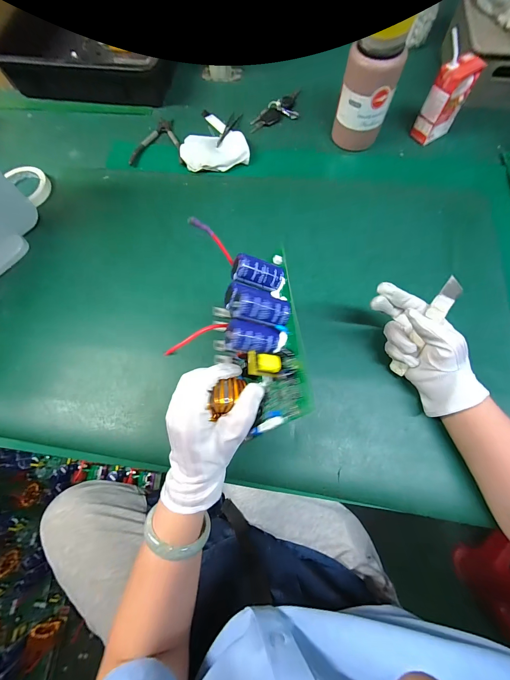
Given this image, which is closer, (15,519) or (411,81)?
(411,81)

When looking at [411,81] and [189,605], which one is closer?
[189,605]

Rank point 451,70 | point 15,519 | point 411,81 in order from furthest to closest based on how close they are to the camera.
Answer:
point 15,519 > point 411,81 > point 451,70

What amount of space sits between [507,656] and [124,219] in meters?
0.669

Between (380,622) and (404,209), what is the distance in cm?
55.7

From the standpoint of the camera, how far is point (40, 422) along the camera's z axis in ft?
1.221

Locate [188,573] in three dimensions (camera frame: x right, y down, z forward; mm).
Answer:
(-75, 261, 298)

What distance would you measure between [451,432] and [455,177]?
0.456m

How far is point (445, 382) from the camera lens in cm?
31.2

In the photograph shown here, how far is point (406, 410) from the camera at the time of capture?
36.3 cm

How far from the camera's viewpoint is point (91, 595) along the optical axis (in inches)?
16.49

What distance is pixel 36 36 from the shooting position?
60.7 cm

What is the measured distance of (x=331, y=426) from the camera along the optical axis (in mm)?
360

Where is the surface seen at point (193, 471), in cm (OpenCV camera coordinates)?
(-5.9, 12.7, 25.8)

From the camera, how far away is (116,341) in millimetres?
417

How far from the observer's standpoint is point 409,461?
1.135 ft

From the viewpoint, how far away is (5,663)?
0.608 m

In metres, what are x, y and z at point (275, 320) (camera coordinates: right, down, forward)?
(0.020, -0.019, 0.260)

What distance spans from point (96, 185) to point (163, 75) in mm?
278

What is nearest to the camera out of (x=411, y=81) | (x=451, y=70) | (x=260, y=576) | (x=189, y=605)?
(x=189, y=605)

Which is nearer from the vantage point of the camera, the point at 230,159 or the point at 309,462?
the point at 309,462

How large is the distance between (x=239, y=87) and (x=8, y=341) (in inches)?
27.52

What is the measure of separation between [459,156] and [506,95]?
14.8cm
